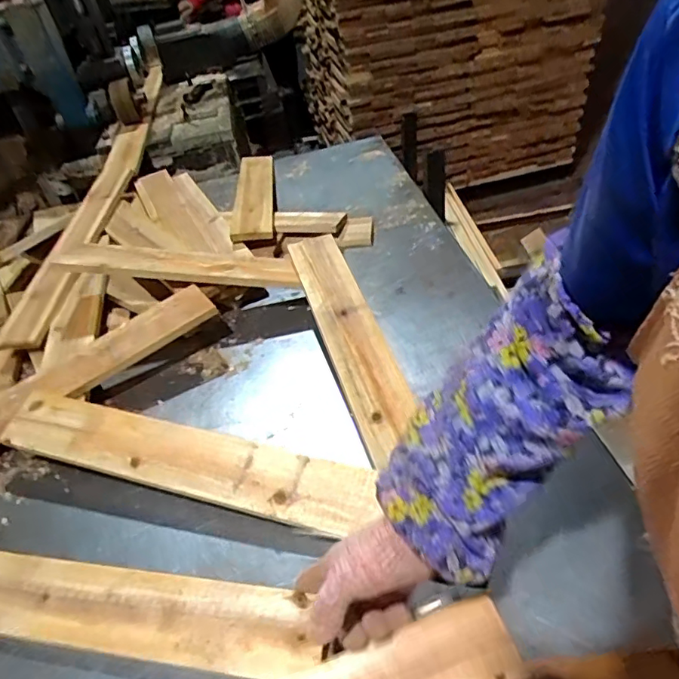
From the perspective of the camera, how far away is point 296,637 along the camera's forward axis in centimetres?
49.8

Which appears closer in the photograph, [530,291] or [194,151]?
[530,291]

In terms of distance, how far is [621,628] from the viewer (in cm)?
48.9

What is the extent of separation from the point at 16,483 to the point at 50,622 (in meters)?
0.230

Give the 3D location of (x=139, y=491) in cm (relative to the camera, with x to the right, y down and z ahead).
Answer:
(-25.0, 19.0, 67.1)

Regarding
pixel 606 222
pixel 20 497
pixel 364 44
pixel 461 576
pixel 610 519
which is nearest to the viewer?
pixel 606 222

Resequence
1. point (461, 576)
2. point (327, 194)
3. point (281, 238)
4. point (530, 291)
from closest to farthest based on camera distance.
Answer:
1. point (530, 291)
2. point (461, 576)
3. point (281, 238)
4. point (327, 194)

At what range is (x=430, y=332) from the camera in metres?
0.831

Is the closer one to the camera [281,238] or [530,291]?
[530,291]

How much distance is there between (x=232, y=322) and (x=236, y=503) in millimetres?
381

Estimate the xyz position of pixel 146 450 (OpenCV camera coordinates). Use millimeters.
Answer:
(-238, 136, 664)

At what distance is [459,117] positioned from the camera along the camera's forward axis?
7.049 ft

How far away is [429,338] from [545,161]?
1820 mm

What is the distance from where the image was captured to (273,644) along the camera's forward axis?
0.496 meters

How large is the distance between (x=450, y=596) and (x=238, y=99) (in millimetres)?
1866

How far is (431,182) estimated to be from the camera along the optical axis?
1.106m

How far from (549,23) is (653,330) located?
2011 mm

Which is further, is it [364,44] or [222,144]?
[364,44]

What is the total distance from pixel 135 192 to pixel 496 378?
3.437ft

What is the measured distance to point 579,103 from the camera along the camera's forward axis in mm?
2117

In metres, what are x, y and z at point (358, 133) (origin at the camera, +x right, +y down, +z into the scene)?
(0.078, -0.831, 2.176)

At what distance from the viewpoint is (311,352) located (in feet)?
2.726

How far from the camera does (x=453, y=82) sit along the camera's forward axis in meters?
2.062
